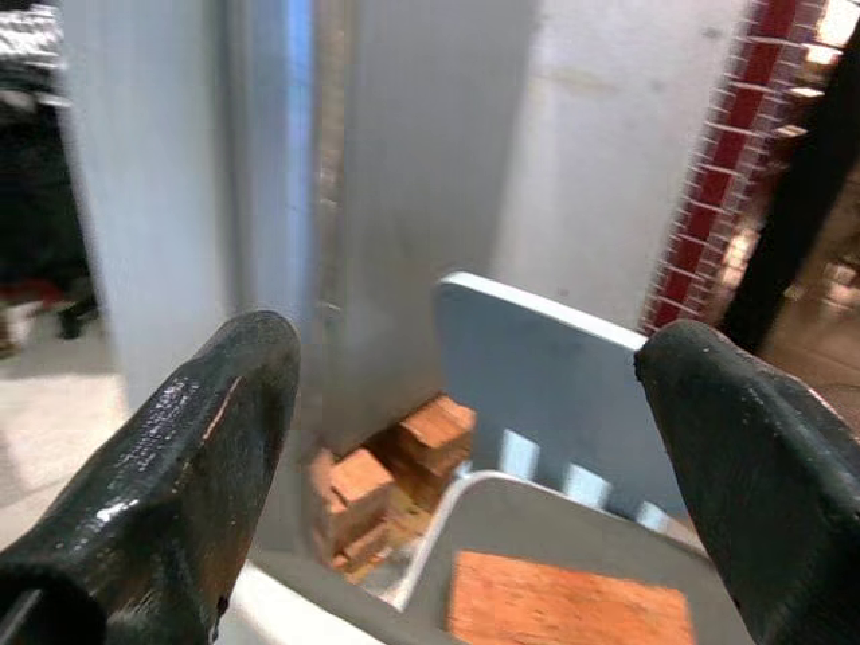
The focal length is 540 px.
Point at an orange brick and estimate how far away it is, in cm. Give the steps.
Pixel: (508, 601)
Edge pixels: (452, 598), (684, 598)
Size in the image = 684 - 452 = 232 px
True size ≈ 20.3 cm
Distance = focal length · true size / size in the image = 540 · 20.3 / 232 = 47.2 cm
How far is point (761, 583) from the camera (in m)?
0.07
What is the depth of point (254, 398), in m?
0.08
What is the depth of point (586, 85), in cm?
85.9
